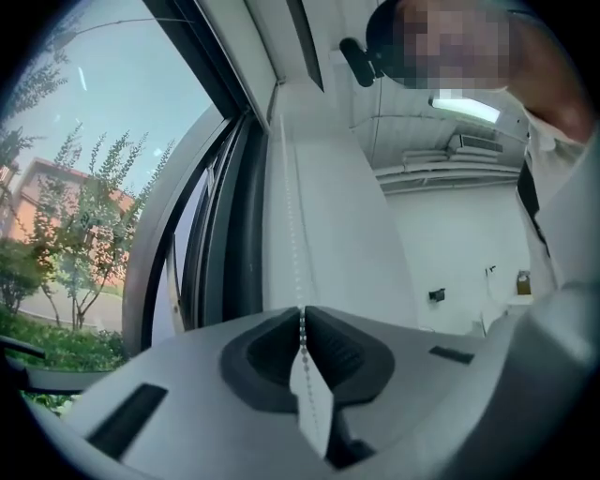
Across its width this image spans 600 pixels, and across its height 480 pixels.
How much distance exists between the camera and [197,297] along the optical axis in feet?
0.49

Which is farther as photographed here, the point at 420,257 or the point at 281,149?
the point at 420,257

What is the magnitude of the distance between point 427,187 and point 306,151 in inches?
94.11

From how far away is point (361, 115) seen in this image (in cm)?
118.0

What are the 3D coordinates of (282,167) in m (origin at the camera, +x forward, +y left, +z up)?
(0.313, 0.043, 0.170)

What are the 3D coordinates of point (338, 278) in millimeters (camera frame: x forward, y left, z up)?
(200, -56, -59)

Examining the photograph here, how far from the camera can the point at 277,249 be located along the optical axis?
240 millimetres

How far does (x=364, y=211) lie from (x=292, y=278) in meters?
0.16

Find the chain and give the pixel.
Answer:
[301,322]

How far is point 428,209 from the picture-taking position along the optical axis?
1.62 m

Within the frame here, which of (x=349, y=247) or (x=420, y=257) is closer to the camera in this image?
(x=349, y=247)

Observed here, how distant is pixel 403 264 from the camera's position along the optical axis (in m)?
0.18

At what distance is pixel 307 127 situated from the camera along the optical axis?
0.35 metres

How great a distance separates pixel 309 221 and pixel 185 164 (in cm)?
33.5

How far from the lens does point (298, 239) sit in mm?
237

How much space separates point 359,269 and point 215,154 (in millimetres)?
423

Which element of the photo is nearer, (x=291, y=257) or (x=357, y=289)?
(x=357, y=289)

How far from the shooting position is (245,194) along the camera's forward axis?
25.3cm
